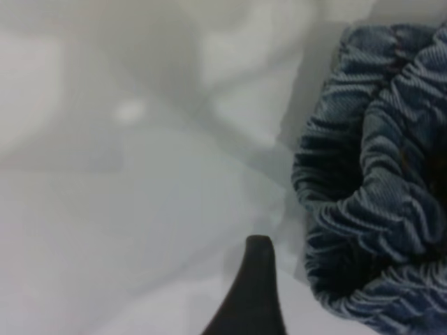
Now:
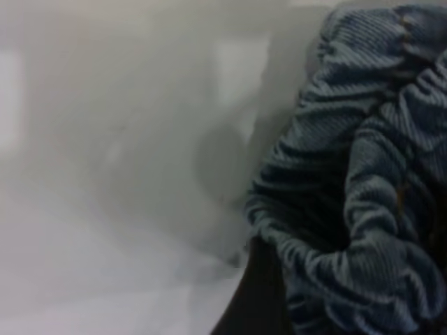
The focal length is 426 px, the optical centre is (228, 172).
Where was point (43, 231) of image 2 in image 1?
[148, 172]
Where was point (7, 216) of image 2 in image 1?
[128, 158]
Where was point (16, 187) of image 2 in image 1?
[135, 139]
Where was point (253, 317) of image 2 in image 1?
on the gripper
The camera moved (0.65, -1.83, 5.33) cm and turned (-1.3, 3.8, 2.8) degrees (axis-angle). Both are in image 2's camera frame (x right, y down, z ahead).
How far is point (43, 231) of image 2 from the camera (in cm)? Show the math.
Match in image 1: (148, 172)
Lens distortion: small
Corrected for the turn = (148, 172) rotated by (1.3, -3.8, -2.8) degrees = (118, 167)
Shift in x = 118 - 43 = 75 px
Pixels from centre = 118 - 228 = -110 px
Depth = (focal length · move right - pixels from centre · move ahead) / shift = (426 · 0.65 - (-110) · 5.33) / 75 = (276.9 - (-586.3)) / 75 = 863.2 / 75 = 11.5 cm
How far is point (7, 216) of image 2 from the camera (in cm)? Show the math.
Match in image 1: (128, 158)
Lens distortion: small
Corrected for the turn = (128, 158) rotated by (1.3, -3.8, -2.8) degrees = (97, 154)
Shift in x = 97 - 7 = 90 px
Pixels from centre = 97 - 228 = -131 px
Depth = (focal length · move right - pixels from centre · move ahead) / shift = (426 · 0.65 - (-131) · 5.33) / 90 = (276.9 - (-698.23)) / 90 = 975.13 / 90 = 10.8 cm
